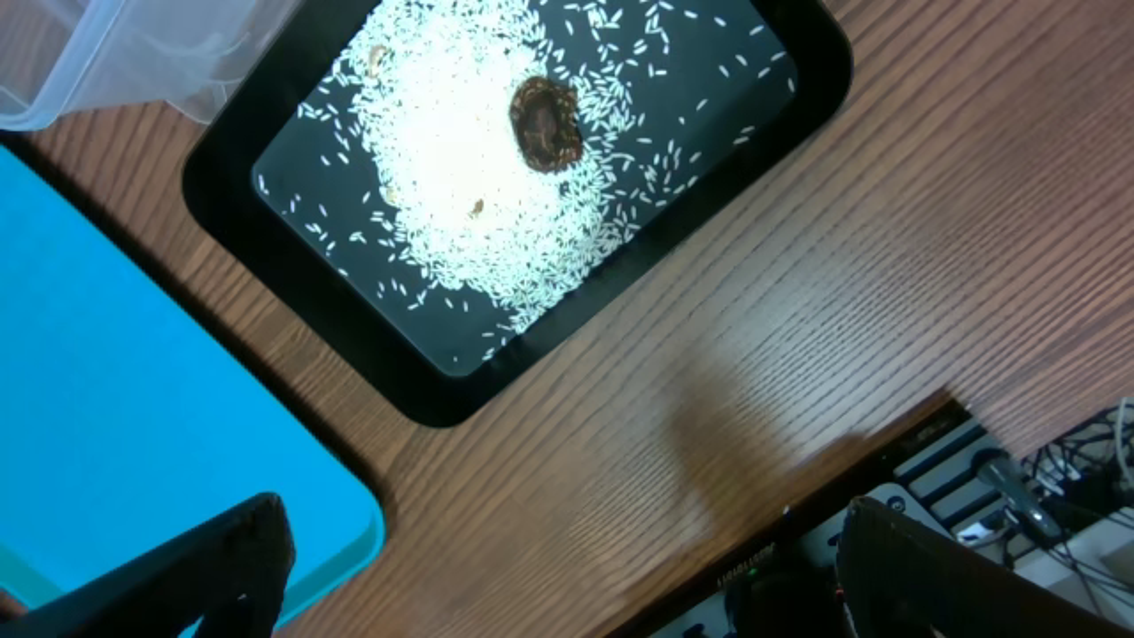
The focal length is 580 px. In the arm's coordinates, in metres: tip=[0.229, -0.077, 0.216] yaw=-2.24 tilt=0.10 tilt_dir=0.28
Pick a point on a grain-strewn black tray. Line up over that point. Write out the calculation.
Grain-strewn black tray: at (415, 348)
Where the gripper would land: (598, 229)
Gap right in the picture: about -0.106 m
Gap up in the picture: about -0.074 m
Picture right, in the arm's axes = (cos(yaw), sin(yaw)) = (cos(-2.24), sin(-2.24)) = (-0.620, -0.784)
Picture up, in the arm's axes = (-sin(yaw), cos(yaw)) = (0.784, -0.620)
Move = gap right * picture right + gap up * picture up = -0.106 * (-0.620, -0.784) + (-0.074) * (0.784, -0.620) = (0.008, 0.129) m
Goal = tip + move = (0.229, -0.077) + (0.008, 0.129) = (0.237, 0.052) m
Distance to move = sqrt(0.008^2 + 0.129^2) = 0.129 m
Lined up before the move (within 0.02 m)? 0.129 >= 0.02, so no
